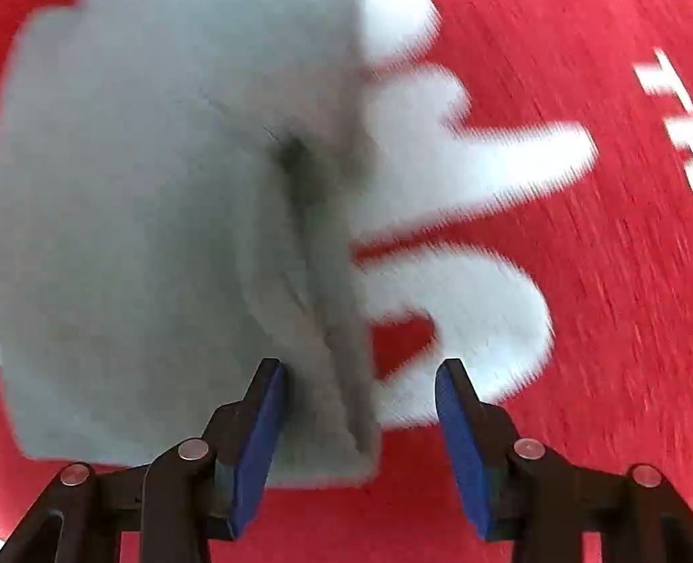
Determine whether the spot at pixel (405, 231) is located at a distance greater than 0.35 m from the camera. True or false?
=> false
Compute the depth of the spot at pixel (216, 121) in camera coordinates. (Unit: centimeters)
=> Maybe 14.7 cm.
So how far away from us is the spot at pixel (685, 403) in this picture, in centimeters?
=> Close to 12.3 cm.
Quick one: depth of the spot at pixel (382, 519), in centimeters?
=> 14.1 cm or so.
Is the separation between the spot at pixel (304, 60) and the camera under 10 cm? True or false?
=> false
